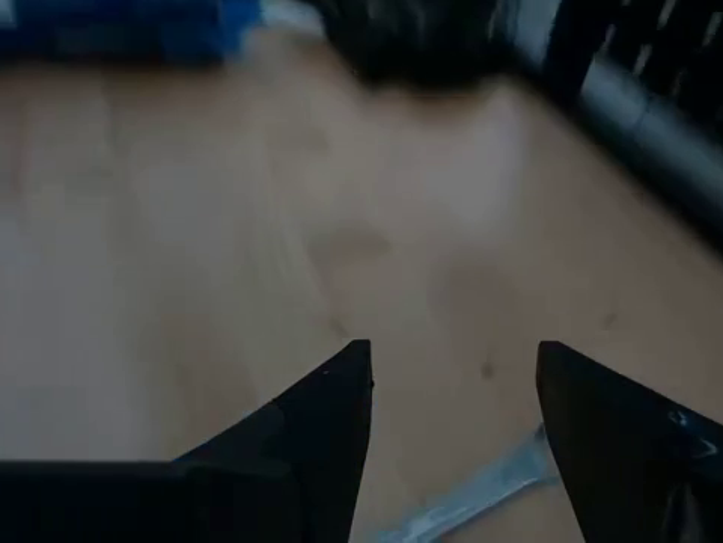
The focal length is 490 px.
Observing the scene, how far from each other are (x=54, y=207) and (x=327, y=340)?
0.562 ft

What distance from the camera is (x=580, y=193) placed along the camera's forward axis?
29.9 cm

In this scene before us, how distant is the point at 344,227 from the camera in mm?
272

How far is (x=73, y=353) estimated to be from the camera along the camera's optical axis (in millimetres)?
217

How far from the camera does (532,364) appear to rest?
0.22 meters

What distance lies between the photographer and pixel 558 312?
23.5 centimetres

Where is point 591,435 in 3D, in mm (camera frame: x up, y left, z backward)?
(-27, -37, -76)

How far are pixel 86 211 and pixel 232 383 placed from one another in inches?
5.47

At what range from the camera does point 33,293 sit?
0.24 m

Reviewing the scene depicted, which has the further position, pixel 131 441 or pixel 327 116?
pixel 327 116

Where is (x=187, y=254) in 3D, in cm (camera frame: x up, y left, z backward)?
(0.9, 8.7, -25.6)

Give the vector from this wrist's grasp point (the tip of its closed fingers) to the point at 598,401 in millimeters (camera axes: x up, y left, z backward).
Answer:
(-1, -17, 35)

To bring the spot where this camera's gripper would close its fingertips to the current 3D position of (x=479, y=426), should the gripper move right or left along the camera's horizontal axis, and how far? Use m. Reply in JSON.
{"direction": "right", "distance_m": 0.028}

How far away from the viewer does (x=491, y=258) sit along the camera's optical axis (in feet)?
0.85

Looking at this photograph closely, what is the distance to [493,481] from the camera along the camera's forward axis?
7.14 inches

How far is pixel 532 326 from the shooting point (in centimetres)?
23.0

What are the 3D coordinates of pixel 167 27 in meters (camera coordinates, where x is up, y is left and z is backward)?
(0.174, 0.137, -0.360)

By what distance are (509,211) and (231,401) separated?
18.5 cm

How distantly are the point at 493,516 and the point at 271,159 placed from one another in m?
0.23

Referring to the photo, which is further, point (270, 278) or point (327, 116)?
point (327, 116)

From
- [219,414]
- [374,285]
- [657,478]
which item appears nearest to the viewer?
[657,478]

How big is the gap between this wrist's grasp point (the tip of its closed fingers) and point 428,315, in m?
0.13

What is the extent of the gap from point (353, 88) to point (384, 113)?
0.131ft

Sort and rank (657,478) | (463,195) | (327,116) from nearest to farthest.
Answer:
1. (657,478)
2. (463,195)
3. (327,116)

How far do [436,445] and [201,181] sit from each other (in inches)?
7.92

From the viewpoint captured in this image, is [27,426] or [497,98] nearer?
[27,426]

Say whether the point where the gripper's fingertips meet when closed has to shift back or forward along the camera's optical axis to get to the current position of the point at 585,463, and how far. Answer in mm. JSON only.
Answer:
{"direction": "back", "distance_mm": 29}
